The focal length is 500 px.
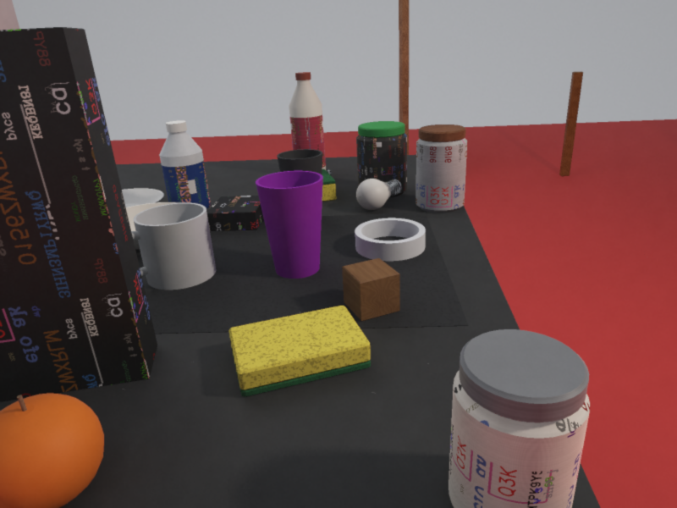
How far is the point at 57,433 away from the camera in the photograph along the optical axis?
294 mm

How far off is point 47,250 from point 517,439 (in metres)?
0.342

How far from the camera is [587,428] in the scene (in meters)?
1.186

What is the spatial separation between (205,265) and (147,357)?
18.0cm

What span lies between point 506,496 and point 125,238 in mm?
331

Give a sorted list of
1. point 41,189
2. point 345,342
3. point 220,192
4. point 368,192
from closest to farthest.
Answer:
point 41,189 → point 345,342 → point 368,192 → point 220,192

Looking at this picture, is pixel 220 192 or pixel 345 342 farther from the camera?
pixel 220 192

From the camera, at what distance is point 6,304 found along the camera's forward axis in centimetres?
38.3

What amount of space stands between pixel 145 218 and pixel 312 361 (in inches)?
12.55

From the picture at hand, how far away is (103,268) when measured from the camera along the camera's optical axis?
38.7 centimetres

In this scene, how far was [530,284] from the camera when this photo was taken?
1856mm

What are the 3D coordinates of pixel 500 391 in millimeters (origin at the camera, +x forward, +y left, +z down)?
(241, -77, 66)

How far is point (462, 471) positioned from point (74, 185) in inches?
12.50

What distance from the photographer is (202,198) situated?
2.637 ft

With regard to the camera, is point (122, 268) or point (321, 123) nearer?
point (122, 268)

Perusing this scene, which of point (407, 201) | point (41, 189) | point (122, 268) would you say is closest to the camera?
point (41, 189)

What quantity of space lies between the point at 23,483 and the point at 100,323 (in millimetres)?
144

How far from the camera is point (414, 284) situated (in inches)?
22.26

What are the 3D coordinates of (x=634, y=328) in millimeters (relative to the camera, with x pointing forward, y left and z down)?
(1562, -918, 230)

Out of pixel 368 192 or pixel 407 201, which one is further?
pixel 407 201

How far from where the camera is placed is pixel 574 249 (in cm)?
212.5

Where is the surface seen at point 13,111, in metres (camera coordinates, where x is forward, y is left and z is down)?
(0.335, 0.216, -0.095)

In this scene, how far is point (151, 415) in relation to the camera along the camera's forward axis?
1.278ft
